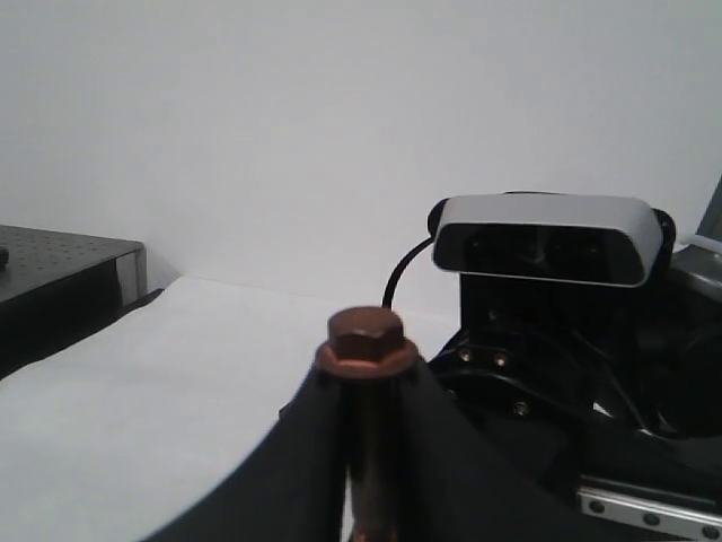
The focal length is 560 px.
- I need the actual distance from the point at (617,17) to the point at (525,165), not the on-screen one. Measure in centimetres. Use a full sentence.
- As the crow flies, the point at (617,17) to the point at (525,165) is 15.4 cm.
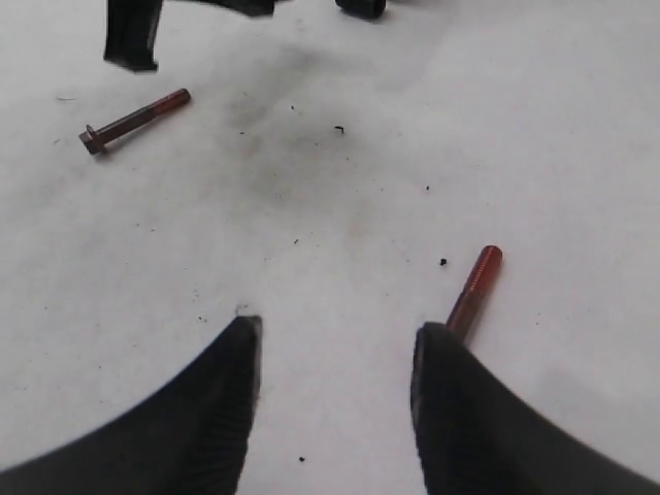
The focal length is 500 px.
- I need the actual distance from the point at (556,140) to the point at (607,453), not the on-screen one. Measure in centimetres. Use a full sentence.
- As the crow flies, the point at (556,140) to the point at (607,453) is 15.9 cm.
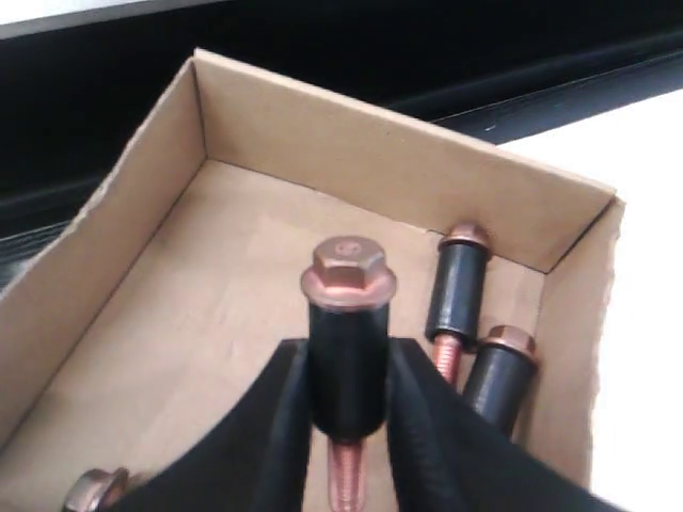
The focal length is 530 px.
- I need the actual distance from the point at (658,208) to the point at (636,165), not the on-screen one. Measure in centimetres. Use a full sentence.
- As the crow flies, the point at (658,208) to the point at (636,165) is 2.3 cm.
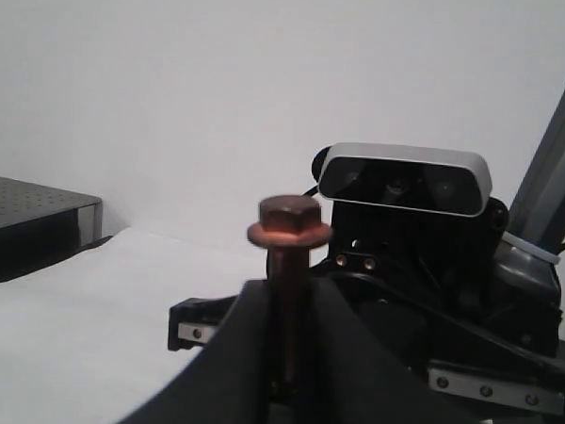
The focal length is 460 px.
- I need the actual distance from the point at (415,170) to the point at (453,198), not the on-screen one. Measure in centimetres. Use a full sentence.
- As the crow flies, the point at (415,170) to the point at (453,198) is 1.8 cm.
